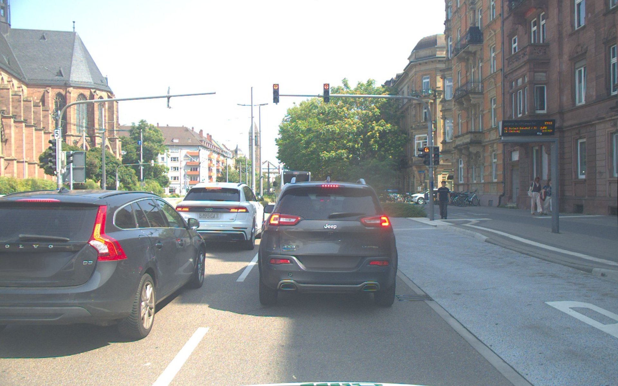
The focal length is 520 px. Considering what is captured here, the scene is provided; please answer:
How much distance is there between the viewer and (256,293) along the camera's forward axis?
25.5 ft

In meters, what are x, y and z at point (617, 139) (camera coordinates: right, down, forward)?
(13.49, -2.13, 23.13)

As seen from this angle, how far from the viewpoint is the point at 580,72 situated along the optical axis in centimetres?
2622

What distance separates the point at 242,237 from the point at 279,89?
12.1 m

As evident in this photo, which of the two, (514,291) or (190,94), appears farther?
(190,94)

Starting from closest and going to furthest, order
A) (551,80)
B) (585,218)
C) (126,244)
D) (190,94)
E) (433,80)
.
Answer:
(126,244)
(585,218)
(190,94)
(551,80)
(433,80)

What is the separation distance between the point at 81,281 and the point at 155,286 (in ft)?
2.08

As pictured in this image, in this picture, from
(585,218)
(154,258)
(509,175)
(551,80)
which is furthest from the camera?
(509,175)

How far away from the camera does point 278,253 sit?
630cm

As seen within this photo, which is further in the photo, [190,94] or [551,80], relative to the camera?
[551,80]

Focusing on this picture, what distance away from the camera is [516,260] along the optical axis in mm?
10665

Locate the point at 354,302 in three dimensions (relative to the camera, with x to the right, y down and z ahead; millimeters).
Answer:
(511, 1363, 6576)

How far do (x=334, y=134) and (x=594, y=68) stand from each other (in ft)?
143

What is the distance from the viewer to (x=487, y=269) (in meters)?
9.60

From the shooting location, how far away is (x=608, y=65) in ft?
76.4

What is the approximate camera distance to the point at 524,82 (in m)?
29.1

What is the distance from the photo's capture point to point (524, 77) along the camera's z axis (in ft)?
95.3

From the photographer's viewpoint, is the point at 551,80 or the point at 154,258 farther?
the point at 551,80

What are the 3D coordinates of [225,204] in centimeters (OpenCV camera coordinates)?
(-212, 33, 1248)

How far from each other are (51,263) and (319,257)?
2938 mm

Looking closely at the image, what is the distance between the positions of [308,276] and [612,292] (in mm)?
4312

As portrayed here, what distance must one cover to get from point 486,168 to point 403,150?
109 feet

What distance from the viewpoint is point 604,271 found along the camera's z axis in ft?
28.1
